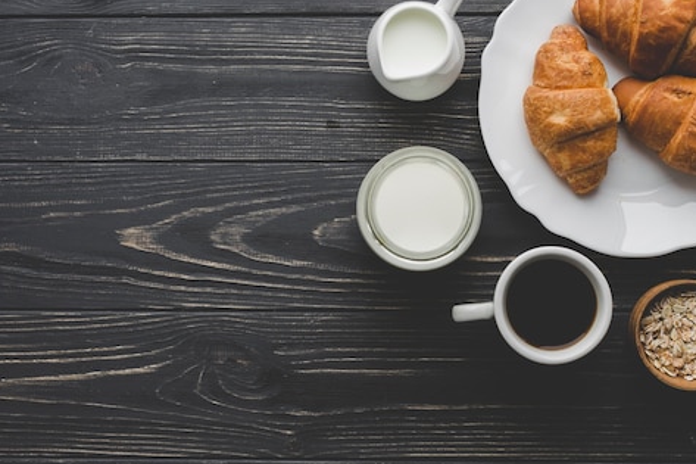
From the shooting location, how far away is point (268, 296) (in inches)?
46.0

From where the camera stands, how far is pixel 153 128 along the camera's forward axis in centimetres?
118

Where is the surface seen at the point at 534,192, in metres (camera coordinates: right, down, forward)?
(0.23, -0.05, 1.09)

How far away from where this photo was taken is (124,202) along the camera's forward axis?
3.88 feet

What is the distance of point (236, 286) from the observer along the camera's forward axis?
1171mm

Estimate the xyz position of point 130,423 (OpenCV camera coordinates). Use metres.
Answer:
(-0.28, 0.25, 1.18)

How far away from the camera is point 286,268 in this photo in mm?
1168

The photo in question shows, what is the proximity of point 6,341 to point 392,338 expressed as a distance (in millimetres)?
507

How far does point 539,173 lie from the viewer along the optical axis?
1090mm

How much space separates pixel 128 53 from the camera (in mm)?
1189

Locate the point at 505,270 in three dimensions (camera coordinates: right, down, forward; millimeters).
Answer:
(186, 45, 1056)

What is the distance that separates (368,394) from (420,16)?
0.48 meters

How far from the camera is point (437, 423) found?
45.6 inches

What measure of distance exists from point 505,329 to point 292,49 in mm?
458

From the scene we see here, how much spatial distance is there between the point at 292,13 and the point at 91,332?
493 mm

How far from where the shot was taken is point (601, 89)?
1.04 metres

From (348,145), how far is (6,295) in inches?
19.3

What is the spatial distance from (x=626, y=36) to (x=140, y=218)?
2.13ft
